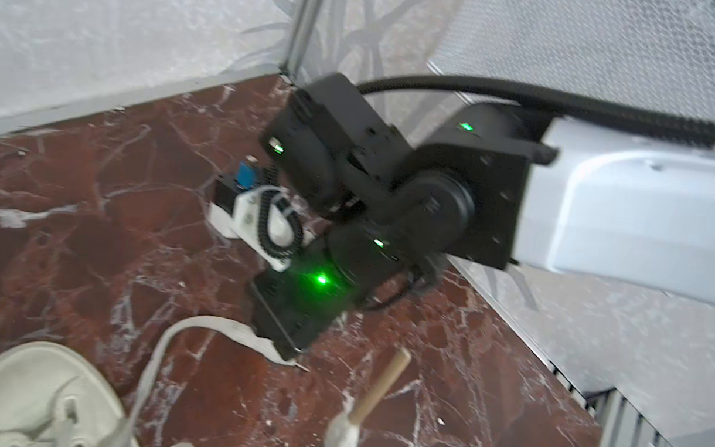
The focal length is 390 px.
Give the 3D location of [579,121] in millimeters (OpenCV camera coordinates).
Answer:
(105, -45, 201)

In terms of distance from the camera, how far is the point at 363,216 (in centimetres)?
25.5

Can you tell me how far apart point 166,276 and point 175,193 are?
106 mm

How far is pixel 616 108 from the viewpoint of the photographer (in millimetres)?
191

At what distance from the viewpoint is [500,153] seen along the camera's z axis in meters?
0.180

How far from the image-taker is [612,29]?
0.445 m

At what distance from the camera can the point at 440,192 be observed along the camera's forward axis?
0.620 feet

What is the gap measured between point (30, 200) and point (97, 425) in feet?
0.798

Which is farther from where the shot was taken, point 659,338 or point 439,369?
point 659,338

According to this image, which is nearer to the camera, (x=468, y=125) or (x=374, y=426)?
(x=468, y=125)

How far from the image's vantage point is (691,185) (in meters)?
0.160

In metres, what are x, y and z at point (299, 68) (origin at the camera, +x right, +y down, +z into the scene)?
(-0.111, -0.265, 0.738)

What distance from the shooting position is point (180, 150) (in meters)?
0.496

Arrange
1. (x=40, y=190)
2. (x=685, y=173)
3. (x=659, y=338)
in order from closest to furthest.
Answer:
(x=685, y=173) < (x=40, y=190) < (x=659, y=338)

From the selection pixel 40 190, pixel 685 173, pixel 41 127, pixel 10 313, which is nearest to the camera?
pixel 685 173

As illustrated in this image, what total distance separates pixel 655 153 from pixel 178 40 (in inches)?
22.62

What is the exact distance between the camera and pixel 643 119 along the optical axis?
0.598 ft

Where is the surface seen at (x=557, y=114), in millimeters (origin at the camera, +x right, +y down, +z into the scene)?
(98, -50, 207)

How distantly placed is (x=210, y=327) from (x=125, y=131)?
263 mm

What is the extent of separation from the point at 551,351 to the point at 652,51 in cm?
41.3

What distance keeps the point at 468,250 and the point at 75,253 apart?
0.370 metres

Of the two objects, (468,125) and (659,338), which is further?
(659,338)

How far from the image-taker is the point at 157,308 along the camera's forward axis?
0.372m
